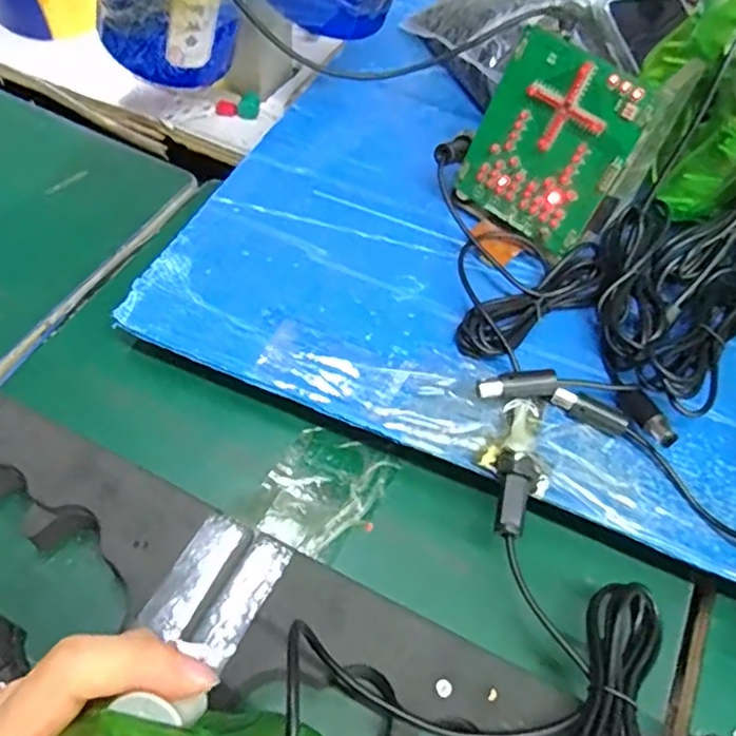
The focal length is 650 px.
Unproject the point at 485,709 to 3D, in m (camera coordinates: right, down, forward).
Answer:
(0.049, 0.143, 0.271)

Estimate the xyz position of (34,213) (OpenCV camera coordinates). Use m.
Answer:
(-0.240, -0.111, 0.464)

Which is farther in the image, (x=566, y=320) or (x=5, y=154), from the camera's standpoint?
(x=5, y=154)

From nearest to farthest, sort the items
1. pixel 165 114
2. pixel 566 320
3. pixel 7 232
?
pixel 566 320
pixel 7 232
pixel 165 114

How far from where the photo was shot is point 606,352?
0.38m

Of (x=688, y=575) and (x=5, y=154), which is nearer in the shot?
(x=688, y=575)

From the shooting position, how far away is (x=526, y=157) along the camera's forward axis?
0.39m

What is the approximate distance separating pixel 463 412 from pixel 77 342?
0.24 meters

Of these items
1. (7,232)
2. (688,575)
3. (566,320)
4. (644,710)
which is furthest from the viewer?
(7,232)

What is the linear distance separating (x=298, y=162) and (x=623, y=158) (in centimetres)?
21.4

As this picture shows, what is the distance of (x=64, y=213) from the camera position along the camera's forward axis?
0.47 metres

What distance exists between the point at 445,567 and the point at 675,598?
0.12 meters

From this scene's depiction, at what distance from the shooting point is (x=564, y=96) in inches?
14.19

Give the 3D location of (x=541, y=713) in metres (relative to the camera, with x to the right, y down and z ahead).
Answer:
(0.072, 0.142, 0.267)

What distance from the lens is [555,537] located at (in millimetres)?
351

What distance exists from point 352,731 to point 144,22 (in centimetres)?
43.0

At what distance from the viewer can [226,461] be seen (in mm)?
364

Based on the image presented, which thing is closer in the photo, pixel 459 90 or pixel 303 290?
pixel 303 290

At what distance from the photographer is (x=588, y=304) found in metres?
0.39

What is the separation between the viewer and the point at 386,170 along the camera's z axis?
0.46 m

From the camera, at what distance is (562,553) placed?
347 mm

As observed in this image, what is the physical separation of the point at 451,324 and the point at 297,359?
3.71 inches

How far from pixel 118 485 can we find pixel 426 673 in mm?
170
